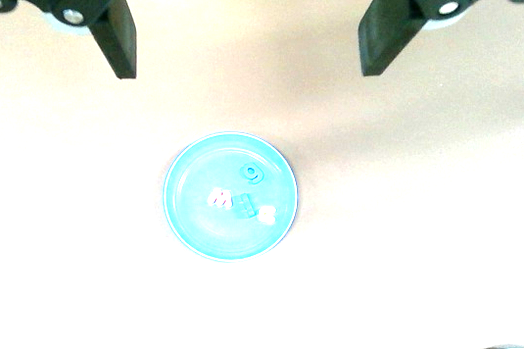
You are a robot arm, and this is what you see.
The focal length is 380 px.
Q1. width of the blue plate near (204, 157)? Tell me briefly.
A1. roughly 19.8 cm

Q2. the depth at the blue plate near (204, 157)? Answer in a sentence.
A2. The blue plate near (204, 157) sits about 59.2 cm away.

